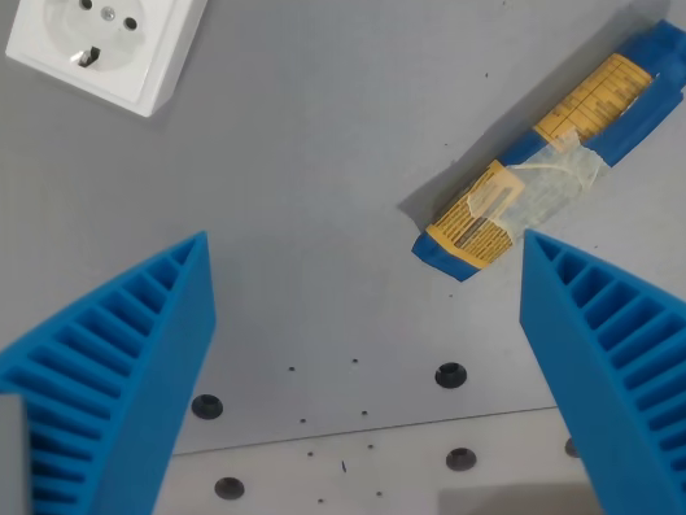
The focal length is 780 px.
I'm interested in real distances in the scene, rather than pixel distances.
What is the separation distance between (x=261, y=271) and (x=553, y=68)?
179 millimetres

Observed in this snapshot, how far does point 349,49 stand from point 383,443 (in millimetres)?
231

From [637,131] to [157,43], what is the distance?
0.689ft

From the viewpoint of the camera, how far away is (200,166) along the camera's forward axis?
0.391 metres

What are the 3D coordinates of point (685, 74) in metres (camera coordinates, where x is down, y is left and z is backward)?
(-0.081, -0.151, -0.343)

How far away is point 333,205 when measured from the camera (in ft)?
1.312

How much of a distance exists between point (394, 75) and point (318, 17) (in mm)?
44

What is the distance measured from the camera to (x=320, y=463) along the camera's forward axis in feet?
1.553

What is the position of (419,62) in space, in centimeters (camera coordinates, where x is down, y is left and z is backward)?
(-9.2, -3.6, -36.7)

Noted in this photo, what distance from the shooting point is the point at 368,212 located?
0.401 metres

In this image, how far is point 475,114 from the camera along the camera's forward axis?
0.378m

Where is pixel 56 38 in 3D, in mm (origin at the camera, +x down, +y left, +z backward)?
(-88, 115, -320)

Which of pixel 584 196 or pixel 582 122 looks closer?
pixel 582 122

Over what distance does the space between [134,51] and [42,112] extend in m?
0.083

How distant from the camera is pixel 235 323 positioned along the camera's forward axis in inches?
17.01

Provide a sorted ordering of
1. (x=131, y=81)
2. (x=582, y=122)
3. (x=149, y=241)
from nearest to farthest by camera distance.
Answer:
(x=131, y=81) < (x=582, y=122) < (x=149, y=241)

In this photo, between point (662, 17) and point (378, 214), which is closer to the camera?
point (662, 17)

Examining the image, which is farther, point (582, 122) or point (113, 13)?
point (582, 122)

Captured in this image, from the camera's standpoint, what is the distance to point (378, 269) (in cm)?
41.6

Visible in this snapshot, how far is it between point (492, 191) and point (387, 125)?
0.198 feet

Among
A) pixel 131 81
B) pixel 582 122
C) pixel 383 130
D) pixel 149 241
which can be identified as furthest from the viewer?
pixel 149 241

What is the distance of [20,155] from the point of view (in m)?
0.390

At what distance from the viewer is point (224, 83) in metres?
0.372
